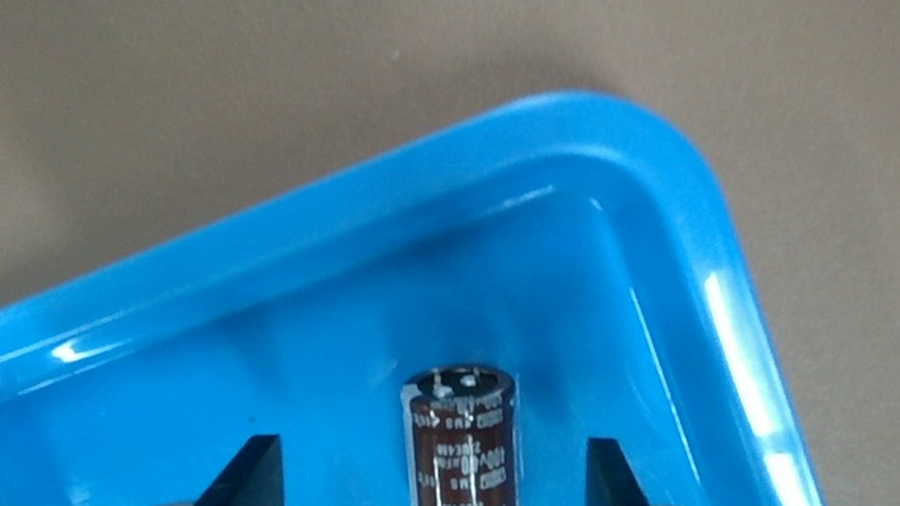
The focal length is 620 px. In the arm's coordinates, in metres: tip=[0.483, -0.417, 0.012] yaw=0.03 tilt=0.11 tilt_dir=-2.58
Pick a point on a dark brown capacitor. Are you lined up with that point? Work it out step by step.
Dark brown capacitor: pixel (464, 464)
Spot straight below the gripper: (433, 480)
Offset right in the image ≈ 0.010 m
Offset up in the image ≈ 0.011 m
Image right, in the arm's axes = (cos(yaw), sin(yaw)) = (cos(0.03), sin(0.03)) = (1.000, 0.030)
Image up, in the arm's axes = (-sin(yaw), cos(yaw)) = (-0.030, 1.000)
Move = offset right * image right + offset up * image up = 0.010 * (1.000, 0.030) + 0.011 * (-0.030, 1.000) = (0.010, 0.011) m
New position = tip + move = (0.483, -0.417) + (0.010, 0.011) = (0.493, -0.406) m
Length of the move = sqrt(0.010^2 + 0.011^2) = 0.015 m
Lined up (within 0.02 m)? 0.015 < 0.02, so yes
